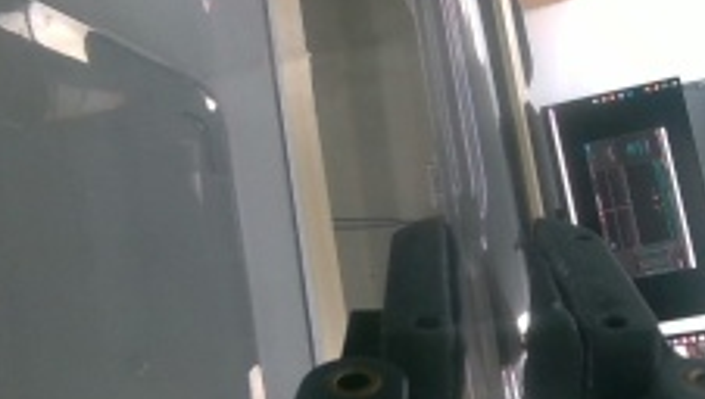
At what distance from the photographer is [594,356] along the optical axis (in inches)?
2.76

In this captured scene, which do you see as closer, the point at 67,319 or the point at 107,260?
the point at 67,319

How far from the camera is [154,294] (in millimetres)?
239

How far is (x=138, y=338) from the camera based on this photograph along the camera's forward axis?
227 mm

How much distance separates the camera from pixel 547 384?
79mm

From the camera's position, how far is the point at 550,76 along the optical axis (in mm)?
3940

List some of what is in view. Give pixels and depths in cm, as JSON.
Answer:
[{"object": "box wall", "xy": [51, 247], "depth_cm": 20.1}]

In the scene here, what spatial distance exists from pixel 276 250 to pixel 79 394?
142 millimetres

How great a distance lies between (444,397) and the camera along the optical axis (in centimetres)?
7.3

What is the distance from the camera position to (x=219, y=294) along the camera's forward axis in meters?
0.28

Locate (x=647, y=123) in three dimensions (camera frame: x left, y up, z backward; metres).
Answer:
(-0.745, 0.194, -1.648)

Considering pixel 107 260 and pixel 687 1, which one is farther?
pixel 687 1

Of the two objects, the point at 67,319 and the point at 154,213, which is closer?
the point at 67,319

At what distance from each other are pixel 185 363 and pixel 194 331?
0.01 meters

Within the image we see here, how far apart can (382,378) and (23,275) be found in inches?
5.87

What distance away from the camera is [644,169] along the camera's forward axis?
164.0 centimetres

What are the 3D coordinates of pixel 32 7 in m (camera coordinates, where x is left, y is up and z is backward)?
(0.094, 0.056, -0.215)

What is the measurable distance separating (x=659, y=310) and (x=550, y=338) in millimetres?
1693
